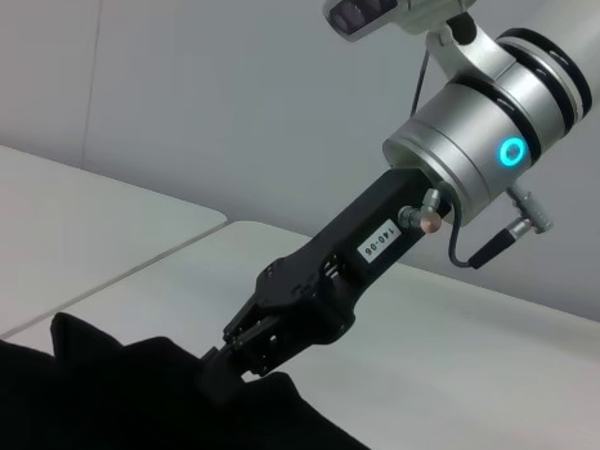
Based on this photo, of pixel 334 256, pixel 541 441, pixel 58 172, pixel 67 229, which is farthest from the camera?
pixel 58 172

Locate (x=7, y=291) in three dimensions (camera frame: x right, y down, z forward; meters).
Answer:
(-0.217, 0.049, 0.575)

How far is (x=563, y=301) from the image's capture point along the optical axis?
32.62 inches

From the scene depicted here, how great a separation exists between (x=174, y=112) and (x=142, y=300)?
13.44 inches

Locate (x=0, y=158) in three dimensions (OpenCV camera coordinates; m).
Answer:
(-0.344, -0.076, 0.887)

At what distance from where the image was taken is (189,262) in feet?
2.321

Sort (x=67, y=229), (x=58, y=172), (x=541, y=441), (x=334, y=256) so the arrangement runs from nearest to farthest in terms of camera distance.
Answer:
(x=334, y=256) < (x=541, y=441) < (x=67, y=229) < (x=58, y=172)

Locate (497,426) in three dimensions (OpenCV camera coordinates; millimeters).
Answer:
(131, 135, 540)

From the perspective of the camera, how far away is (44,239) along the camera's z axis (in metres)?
0.684

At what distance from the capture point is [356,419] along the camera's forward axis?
1.671 feet

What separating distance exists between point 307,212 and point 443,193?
458 mm

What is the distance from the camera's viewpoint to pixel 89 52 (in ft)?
2.960

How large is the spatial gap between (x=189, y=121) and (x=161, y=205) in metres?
0.108

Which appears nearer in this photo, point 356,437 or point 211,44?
point 356,437

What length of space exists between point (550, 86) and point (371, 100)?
1.340 ft

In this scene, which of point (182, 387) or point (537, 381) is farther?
point (537, 381)

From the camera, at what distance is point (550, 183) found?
80.6cm

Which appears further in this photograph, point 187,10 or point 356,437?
point 187,10

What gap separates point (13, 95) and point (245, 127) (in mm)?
298

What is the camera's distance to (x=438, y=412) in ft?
1.783

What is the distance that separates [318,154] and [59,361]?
0.457 meters

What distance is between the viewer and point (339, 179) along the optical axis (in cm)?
86.5

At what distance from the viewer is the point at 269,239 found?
2.689ft
